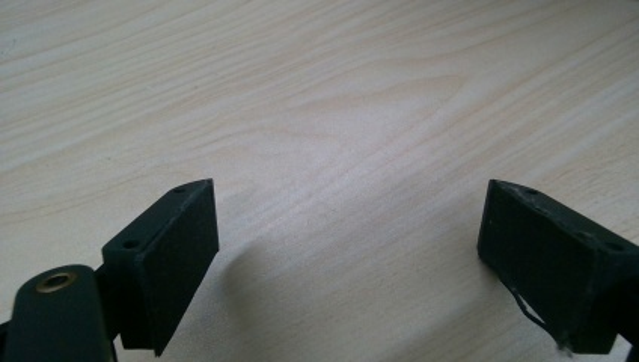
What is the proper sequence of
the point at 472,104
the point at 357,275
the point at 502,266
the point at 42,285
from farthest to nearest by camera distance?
the point at 472,104 → the point at 357,275 → the point at 502,266 → the point at 42,285

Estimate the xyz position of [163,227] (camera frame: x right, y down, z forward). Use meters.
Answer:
(-0.033, 0.010, 0.070)

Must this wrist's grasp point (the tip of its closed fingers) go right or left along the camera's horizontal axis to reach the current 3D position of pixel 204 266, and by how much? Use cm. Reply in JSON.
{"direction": "left", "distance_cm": 4.0}

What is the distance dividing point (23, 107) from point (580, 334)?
22.4 cm

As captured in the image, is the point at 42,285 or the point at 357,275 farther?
the point at 357,275

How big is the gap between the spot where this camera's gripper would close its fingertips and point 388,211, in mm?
14

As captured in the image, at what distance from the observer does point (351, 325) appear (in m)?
0.098

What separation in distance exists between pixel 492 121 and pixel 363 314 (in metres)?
0.087

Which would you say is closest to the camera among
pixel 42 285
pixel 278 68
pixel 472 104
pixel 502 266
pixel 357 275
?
pixel 42 285

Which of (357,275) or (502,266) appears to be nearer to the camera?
(502,266)

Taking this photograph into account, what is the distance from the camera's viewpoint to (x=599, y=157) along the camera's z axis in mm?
114

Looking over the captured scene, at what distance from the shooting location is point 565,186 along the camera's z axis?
0.111 m

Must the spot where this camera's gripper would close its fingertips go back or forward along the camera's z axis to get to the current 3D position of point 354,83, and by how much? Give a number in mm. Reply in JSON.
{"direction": "forward", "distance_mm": 30}

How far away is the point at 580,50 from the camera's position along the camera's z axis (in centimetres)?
13.8

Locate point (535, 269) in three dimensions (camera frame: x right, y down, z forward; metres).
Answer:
(0.046, 0.019, 0.069)

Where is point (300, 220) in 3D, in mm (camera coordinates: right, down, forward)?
(-7, 14, 115)

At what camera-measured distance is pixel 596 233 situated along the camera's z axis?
6.1 cm

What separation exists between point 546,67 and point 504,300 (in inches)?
3.96

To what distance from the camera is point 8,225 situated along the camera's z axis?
0.411ft

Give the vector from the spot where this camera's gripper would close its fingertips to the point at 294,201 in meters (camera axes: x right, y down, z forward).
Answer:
(-0.019, 0.000, 0.006)

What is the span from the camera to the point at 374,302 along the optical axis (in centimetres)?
10.0

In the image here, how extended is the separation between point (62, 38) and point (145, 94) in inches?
3.07

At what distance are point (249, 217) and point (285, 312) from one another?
35 mm

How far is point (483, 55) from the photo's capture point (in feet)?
0.470

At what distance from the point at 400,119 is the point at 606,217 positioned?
7.5cm

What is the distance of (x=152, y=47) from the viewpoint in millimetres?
169
